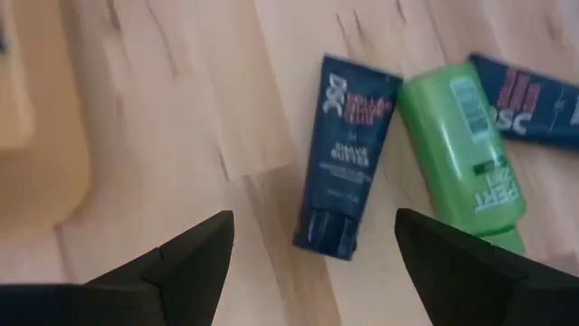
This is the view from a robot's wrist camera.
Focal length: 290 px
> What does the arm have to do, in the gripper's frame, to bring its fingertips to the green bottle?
right 7.1 cm, up 1.4 cm, forward 3.2 cm
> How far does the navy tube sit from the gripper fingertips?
about 4.1 cm
